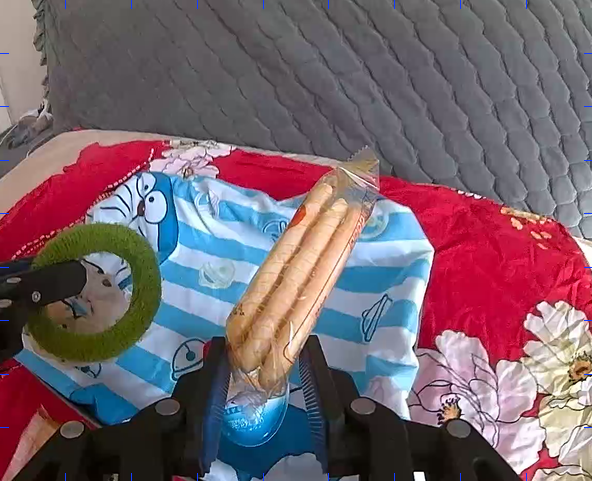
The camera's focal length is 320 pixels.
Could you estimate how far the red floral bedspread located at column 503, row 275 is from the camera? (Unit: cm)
27.1 cm.
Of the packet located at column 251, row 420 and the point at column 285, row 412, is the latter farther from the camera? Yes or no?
Yes.
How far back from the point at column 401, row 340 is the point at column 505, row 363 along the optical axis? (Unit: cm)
2.9 cm.
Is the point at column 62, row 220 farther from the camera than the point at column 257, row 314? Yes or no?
Yes.
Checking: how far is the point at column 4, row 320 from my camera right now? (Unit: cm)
6.9 cm.
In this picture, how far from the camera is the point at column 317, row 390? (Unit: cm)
8.4 cm.
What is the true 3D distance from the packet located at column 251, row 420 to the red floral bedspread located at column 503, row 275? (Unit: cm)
26.8 cm.
